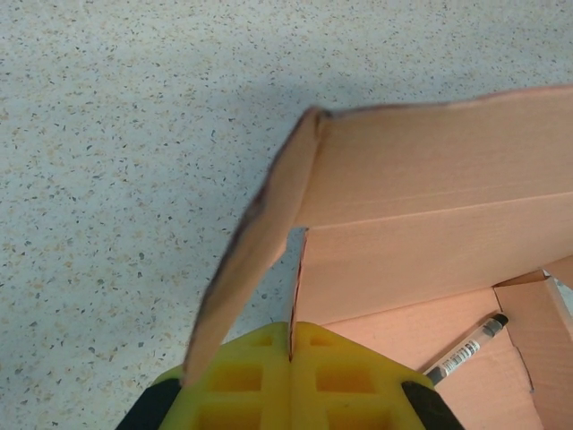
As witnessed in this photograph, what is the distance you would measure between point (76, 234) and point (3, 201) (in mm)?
54

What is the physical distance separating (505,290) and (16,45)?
401 millimetres

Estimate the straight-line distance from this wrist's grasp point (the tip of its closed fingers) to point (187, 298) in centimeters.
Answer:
13.1

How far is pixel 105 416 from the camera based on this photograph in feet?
0.584

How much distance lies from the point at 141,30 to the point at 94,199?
0.163 m

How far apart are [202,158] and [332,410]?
217 millimetres

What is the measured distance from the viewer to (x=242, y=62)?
0.294 metres

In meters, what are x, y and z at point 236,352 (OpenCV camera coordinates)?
(-0.010, 0.029, 0.073)

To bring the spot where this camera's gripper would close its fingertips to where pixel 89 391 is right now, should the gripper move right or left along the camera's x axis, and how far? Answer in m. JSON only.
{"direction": "left", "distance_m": 0.105}

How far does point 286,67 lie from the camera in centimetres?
29.8

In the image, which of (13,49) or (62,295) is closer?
(62,295)

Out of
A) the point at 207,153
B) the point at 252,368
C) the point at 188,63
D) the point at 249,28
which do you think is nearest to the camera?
the point at 252,368

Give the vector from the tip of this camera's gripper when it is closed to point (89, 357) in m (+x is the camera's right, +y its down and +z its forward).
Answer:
(-0.109, 0.044, 0.095)

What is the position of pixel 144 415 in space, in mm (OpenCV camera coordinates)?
(-22, 31, 53)

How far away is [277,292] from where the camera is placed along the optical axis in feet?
0.708

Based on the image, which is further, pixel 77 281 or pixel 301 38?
pixel 301 38

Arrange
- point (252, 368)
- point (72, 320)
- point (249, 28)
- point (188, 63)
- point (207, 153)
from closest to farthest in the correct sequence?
point (252, 368) → point (72, 320) → point (207, 153) → point (188, 63) → point (249, 28)

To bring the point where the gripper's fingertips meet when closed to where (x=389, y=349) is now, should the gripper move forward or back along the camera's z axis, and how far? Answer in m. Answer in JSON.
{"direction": "forward", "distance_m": 0.109}

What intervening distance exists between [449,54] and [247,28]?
0.635 ft

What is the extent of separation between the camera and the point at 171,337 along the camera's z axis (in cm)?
19.8

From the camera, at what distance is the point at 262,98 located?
280mm

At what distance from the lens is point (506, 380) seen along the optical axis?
0.206 metres

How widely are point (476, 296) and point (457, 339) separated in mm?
33

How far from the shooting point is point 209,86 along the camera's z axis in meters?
0.279

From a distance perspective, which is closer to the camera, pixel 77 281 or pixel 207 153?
pixel 77 281

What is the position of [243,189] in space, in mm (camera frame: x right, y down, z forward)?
(-30, -17, 243)

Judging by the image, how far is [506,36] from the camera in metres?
0.354
